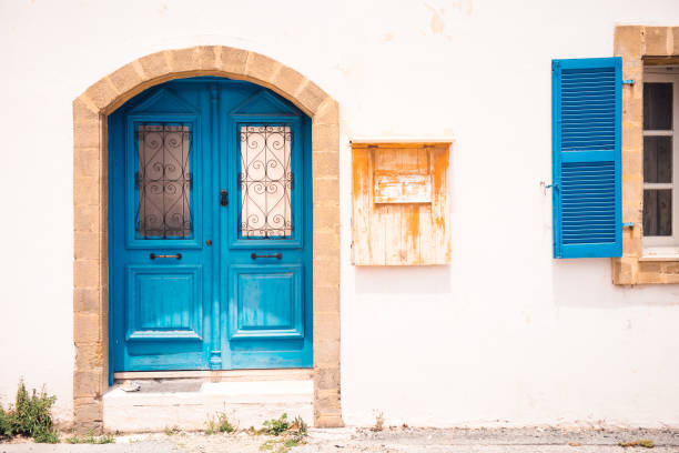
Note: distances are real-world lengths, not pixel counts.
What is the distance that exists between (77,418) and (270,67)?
2.86 metres

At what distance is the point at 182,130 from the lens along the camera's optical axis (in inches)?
176

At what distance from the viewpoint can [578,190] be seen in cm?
423

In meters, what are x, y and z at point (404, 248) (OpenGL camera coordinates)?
(0.47, -0.16, -4.17)

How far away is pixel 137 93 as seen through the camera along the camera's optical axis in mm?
4266

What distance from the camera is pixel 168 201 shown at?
14.7ft

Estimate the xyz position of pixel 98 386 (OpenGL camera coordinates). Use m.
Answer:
(-1.72, -1.15, -4.13)

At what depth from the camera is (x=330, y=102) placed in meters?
4.18

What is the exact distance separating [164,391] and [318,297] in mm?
1342

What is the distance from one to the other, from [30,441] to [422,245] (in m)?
3.06

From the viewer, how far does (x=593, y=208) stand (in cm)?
423

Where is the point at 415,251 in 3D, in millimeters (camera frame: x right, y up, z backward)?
(550, -181, -4180)

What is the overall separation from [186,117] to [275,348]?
1.92m

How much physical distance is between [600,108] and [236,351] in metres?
3.28

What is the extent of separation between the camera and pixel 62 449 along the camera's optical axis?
3.88 m

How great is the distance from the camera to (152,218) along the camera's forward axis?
14.7 ft

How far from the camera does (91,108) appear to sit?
4.12 meters

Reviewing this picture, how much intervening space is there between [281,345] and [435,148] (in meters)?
1.91
